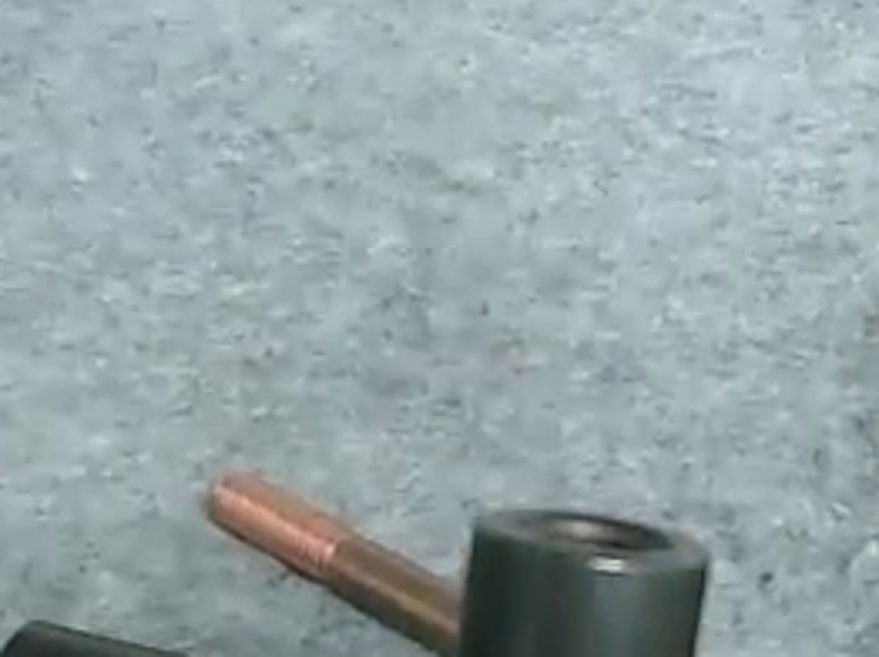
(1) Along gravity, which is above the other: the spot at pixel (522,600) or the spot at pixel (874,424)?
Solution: spot at pixel (522,600)
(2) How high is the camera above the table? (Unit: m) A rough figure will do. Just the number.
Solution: 0.19
